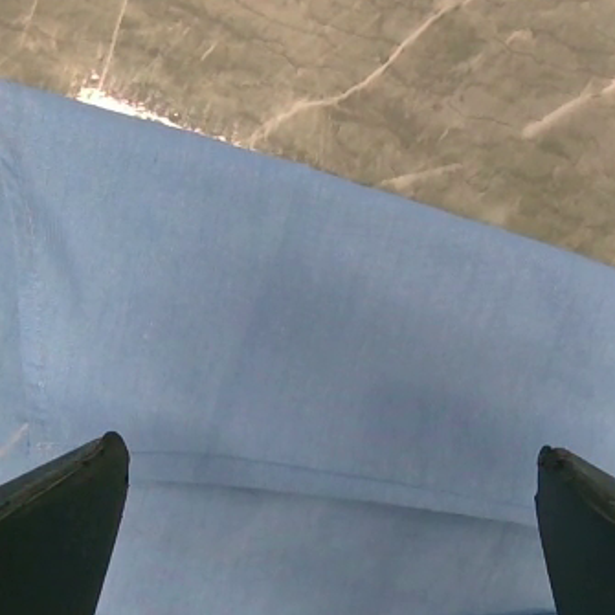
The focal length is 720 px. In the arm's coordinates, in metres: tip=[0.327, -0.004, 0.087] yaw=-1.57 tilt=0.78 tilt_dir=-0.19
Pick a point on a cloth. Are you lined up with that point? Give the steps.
Cloth: pixel (333, 368)
Going straight down, the gripper lands at: (298, 403)
Offset right in the picture ~ 0.010 m
Offset up in the picture ~ 0.011 m
Picture right, in the arm's axes = (cos(yaw), sin(yaw)) = (cos(-1.57), sin(-1.57)) = (0.001, -1.000)
Picture up, in the arm's axes = (-sin(yaw), cos(yaw)) = (1.000, 0.001)
Move = offset right * picture right + offset up * picture up = 0.010 * (0.001, -1.000) + 0.011 * (1.000, 0.001) = (0.011, -0.010) m
Target = tip + move = (0.327, -0.004) + (0.011, -0.010) = (0.338, -0.014) m
Distance to move = sqrt(0.011**2 + (-0.010)**2) = 0.015 m
Lined up (within 0.02 m)? 0.015 < 0.02, so yes
